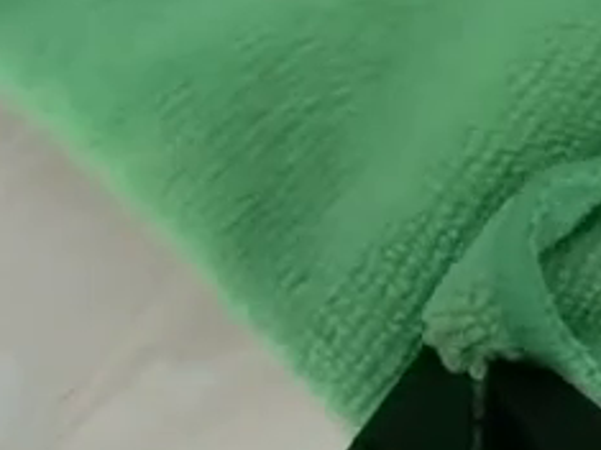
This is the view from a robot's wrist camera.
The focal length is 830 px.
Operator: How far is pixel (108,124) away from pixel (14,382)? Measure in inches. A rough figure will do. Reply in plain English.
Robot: Looks like 2 inches.
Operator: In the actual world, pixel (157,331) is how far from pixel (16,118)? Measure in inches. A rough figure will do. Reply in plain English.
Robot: roughly 2 inches
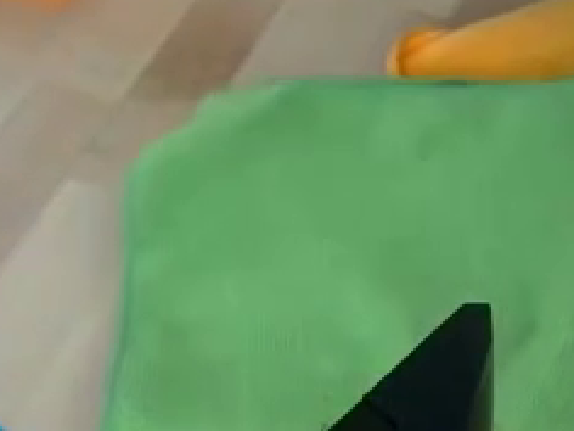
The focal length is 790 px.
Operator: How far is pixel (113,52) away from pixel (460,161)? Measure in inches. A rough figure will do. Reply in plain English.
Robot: Looks like 8 inches.
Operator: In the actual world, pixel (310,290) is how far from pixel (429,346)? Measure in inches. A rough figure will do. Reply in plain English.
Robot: roughly 12 inches
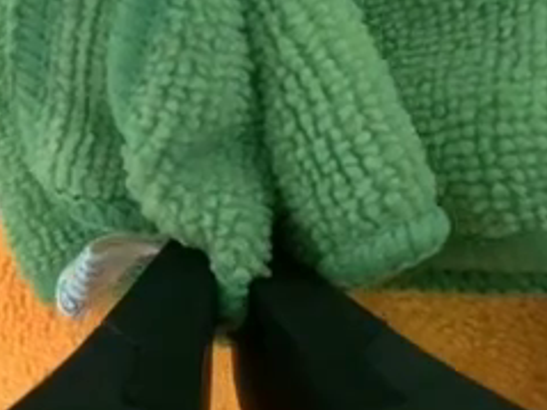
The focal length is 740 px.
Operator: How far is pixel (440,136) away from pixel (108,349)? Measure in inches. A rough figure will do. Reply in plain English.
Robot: Looks like 2 inches.
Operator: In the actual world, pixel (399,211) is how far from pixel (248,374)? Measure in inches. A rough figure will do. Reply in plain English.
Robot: roughly 1 inch
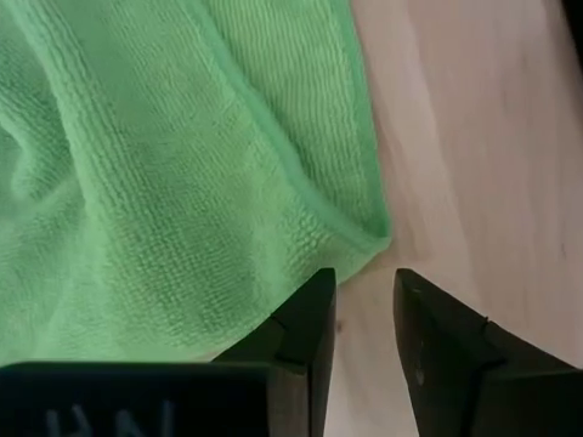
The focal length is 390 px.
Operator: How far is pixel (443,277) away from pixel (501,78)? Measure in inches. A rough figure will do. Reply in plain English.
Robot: Looks like 3 inches.
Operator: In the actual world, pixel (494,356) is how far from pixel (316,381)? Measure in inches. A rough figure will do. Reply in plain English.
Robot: roughly 1 inch
